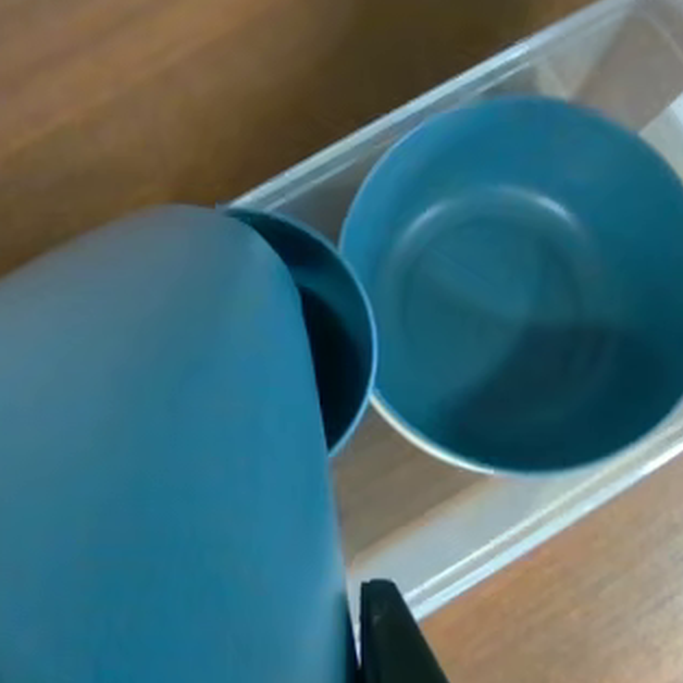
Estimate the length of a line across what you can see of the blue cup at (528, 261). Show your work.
Actual span ≈ 16.5 cm
Edge pixels: (493, 101), (574, 466)
Span in the image = √((574 - 493)² + (466 - 101)²) = 374 px
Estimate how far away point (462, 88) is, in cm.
30.6
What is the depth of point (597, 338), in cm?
35.8
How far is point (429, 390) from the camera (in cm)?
36.2
